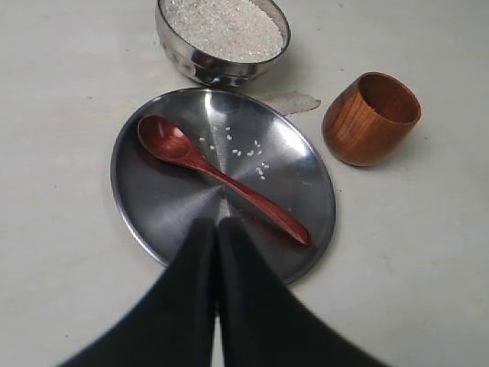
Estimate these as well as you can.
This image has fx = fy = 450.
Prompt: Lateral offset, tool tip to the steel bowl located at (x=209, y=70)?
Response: 0.003 m to the left

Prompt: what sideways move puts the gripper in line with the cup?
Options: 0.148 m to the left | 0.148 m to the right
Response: 0.148 m to the right

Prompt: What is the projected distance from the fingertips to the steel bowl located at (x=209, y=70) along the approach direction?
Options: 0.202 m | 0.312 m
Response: 0.312 m

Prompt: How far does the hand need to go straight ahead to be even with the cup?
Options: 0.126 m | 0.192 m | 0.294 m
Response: 0.294 m

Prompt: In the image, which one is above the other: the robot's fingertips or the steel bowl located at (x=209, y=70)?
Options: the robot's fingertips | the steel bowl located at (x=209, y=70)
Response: the steel bowl located at (x=209, y=70)

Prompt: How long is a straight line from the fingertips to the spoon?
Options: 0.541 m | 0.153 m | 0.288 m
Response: 0.288 m

